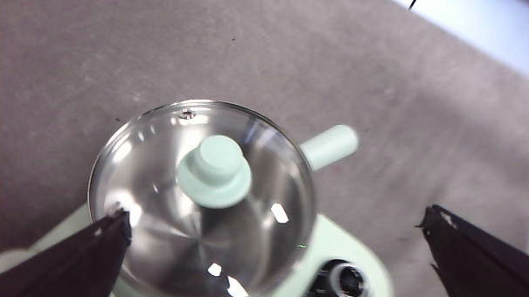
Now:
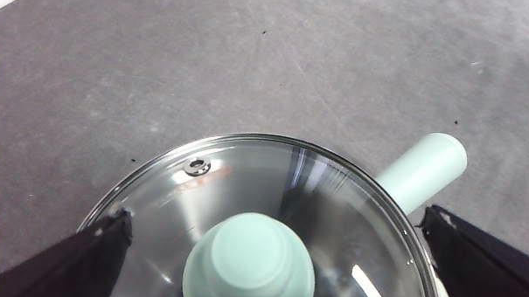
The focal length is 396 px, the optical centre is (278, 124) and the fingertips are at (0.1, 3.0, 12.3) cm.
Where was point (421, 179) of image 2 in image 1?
[326, 150]
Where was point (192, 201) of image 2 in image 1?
[181, 136]
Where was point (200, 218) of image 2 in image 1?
[185, 149]
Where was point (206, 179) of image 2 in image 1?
[192, 125]
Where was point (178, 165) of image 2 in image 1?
[175, 112]
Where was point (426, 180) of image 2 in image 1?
[329, 152]
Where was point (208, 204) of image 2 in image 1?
[190, 139]
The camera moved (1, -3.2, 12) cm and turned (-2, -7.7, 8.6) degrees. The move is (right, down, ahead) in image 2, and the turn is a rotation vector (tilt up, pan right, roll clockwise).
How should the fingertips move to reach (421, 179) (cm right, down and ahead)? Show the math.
Same point in image 1: (326, 150)
Lens distortion: small
Corrected for the turn = (326, 150) rotated by (2, 7.7, -8.6) degrees = (383, 125)
Shift in y = 125 - 179 = -54 px
Pixels from centre = 125 - 124 = 1 px
Depth = (focal length * move down - pixels from centre * move ahead) / shift = (396 * (-3.2) - 1 * 12) / (-54) = (-1267.2 - 12) / (-54) = -1279.2 / (-54) = 23.7 cm
Right of the camera = (x - centre x) * depth / focal length = (421 - 278) * 23.7 / 396 = 8.6 cm
Down from the camera = (y - centre y) * depth / focal length = (179 - 124) * 23.7 / 396 = 3.3 cm
Offset = (right, down, depth) - fingertips = (8.6, 3.3, 23.7) - (0.1, 3.0, 12.3) = (8.5, 0.3, 11.4) cm
Between the fingers? no
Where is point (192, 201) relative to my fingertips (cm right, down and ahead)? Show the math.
Same point in image 1: (181, 136)
Lens distortion: small
Corrected for the turn = (181, 136) rotated by (2, 7.7, -8.6) degrees = (238, 132)
Shift in y = 132 - 201 = -69 px
Pixels from centre = 132 - 124 = 8 px
Depth = (focal length * move down - pixels from centre * move ahead) / shift = (396 * (-3.2) - 8 * 12) / (-69) = (-1267.2 - 96) / (-69) = -1363.2 / (-69) = 19.8 cm
Right of the camera = (x - centre x) * depth / focal length = (192 - 278) * 19.8 / 396 = -4.3 cm
Down from the camera = (y - centre y) * depth / focal length = (201 - 124) * 19.8 / 396 = 3.9 cm
Offset = (right, down, depth) - fingertips = (-4.3, 3.9, 19.8) - (0.1, 3.0, 12.3) = (-4.4, 0.9, 7.5) cm
Between the fingers? no
